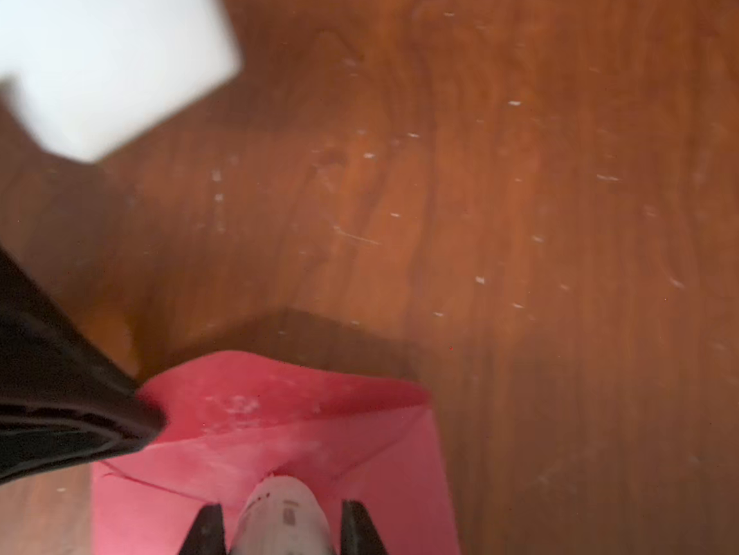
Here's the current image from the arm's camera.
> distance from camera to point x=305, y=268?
approx. 14.8 centimetres
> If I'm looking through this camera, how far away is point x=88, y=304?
approx. 13.4 centimetres
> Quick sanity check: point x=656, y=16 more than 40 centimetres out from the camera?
no
